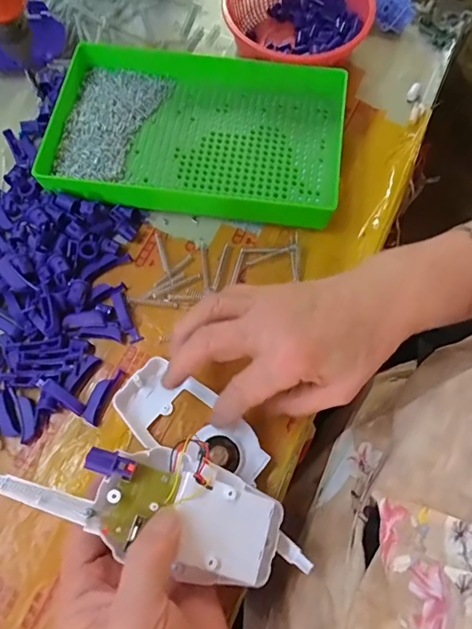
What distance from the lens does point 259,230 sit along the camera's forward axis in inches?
15.19

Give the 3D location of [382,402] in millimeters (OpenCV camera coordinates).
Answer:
(114, 69, 357)

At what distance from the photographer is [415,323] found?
0.293m

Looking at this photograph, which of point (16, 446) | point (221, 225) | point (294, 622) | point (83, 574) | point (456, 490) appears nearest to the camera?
point (456, 490)

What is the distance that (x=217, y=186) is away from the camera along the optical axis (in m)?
0.391

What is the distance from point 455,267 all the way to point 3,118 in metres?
0.412

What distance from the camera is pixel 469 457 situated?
0.226 meters

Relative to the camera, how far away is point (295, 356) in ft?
0.890

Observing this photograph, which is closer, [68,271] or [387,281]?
[387,281]

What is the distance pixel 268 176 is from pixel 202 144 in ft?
0.215

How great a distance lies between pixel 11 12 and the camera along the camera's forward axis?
27.3 centimetres

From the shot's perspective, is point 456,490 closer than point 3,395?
Yes

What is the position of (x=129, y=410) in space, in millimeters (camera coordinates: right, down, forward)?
(-77, 69, 332)

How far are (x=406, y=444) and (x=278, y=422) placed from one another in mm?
87

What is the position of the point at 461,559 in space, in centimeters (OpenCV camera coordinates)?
(10.1, 11.0, 20.6)

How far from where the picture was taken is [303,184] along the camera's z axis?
38.8 cm

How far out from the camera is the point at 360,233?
1.257 ft

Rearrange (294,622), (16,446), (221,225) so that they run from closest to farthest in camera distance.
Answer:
(294,622), (16,446), (221,225)

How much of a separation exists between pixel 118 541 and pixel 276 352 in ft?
0.451

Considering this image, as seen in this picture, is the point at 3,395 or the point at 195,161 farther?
the point at 195,161

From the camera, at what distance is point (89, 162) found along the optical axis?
38.7cm

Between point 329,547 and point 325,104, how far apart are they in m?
0.363

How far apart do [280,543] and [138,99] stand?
1.238 feet
